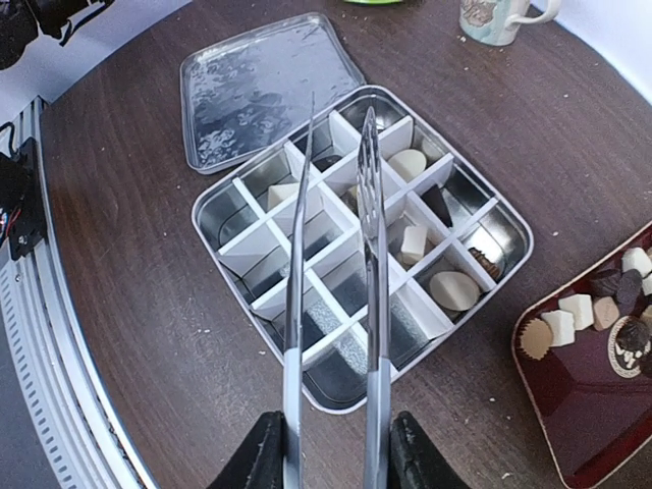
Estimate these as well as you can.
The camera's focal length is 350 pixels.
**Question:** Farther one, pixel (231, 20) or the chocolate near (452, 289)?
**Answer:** pixel (231, 20)

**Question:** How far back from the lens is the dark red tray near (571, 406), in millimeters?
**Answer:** 212

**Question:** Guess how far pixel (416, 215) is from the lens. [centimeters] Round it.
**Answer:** 24

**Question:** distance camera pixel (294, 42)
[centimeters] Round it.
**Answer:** 36

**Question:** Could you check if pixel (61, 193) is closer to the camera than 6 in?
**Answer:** No.

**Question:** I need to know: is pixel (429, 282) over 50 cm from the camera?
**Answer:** No.

